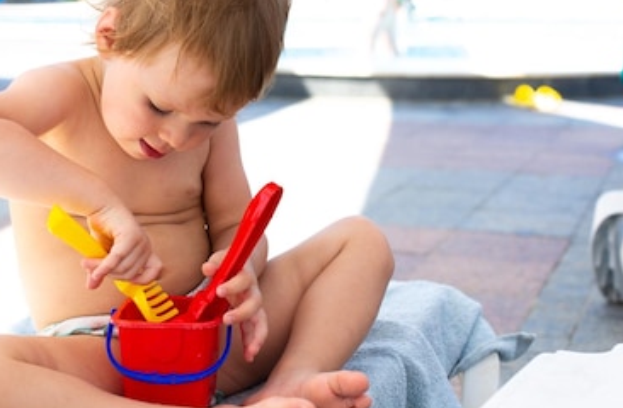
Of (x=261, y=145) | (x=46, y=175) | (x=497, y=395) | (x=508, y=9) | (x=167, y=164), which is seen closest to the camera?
(x=497, y=395)

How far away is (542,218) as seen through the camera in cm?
380

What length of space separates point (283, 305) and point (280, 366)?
13 centimetres

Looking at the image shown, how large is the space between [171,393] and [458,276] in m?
1.78

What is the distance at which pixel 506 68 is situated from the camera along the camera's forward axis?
8.16 m

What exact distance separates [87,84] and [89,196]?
269 mm

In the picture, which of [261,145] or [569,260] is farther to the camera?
[261,145]

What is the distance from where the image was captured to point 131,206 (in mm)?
1556

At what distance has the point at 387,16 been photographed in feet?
33.9

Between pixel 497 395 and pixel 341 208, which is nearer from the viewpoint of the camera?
pixel 497 395

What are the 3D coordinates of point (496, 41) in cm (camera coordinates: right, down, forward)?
(236, -208, 1340)

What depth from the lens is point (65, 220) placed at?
4.00 feet

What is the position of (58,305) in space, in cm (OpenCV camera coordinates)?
(-37, 15, 152)

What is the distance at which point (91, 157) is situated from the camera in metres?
1.52

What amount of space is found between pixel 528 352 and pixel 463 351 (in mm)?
560

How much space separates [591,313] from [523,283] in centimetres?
29

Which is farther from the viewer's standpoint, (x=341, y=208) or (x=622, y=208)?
(x=341, y=208)

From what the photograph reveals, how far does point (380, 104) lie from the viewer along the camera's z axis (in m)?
7.65

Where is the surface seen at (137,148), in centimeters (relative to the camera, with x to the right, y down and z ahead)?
(-24, -8, 144)

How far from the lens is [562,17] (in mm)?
18481

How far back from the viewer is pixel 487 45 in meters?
12.8

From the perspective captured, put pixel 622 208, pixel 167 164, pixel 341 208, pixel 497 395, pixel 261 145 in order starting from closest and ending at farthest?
pixel 497 395, pixel 167 164, pixel 622 208, pixel 341 208, pixel 261 145

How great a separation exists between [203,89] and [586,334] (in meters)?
1.52
